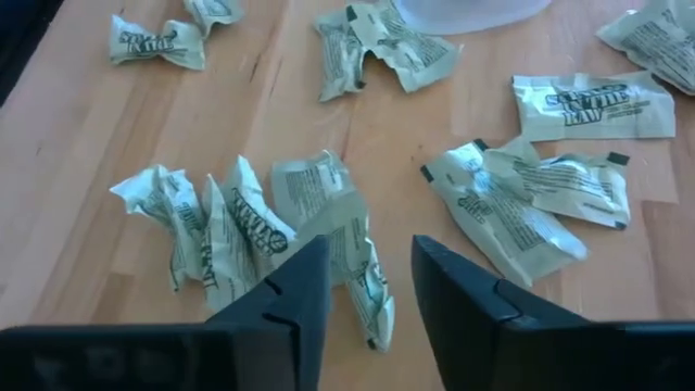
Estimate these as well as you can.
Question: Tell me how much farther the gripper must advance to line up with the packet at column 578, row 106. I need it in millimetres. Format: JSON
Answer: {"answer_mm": 58}

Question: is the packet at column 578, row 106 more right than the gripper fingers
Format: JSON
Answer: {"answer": true}

